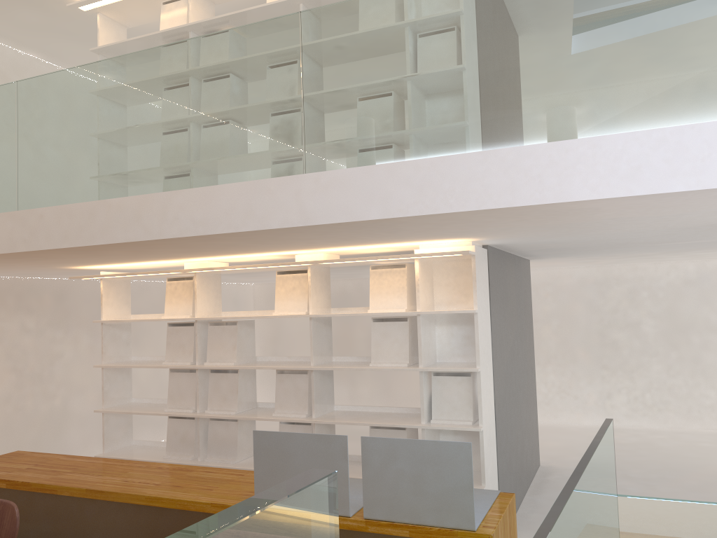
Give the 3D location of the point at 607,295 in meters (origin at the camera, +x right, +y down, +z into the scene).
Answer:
(2.85, 0.31, 7.11)

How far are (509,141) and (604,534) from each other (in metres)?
1.41

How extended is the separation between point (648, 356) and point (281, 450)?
5.54 metres

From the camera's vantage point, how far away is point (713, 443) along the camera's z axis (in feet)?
19.9

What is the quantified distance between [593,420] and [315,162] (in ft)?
18.7

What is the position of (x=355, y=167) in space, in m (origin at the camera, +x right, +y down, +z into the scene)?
(-0.01, -0.44, 2.67)

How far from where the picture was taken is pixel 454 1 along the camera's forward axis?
2.52m

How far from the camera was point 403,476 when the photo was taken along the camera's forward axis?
8.09 feet

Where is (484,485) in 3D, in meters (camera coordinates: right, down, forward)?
(0.71, 1.21, 3.48)

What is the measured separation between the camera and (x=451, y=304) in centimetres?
390

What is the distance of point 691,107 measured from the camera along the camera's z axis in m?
2.17

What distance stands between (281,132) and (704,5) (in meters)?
1.71

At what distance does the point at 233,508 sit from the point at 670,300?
7.35m

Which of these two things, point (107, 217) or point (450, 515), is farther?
point (107, 217)

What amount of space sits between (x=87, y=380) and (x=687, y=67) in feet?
19.1

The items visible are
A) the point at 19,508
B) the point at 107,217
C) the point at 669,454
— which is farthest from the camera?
the point at 669,454

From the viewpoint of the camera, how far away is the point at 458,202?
2370mm

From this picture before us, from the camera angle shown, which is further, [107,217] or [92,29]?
[92,29]

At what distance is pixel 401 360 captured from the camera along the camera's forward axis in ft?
12.3

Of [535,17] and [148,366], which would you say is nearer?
[535,17]

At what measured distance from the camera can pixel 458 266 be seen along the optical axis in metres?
3.89

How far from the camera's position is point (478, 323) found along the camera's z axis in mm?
3530

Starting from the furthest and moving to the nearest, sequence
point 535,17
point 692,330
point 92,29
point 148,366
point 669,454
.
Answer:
point 692,330 → point 669,454 → point 92,29 → point 148,366 → point 535,17
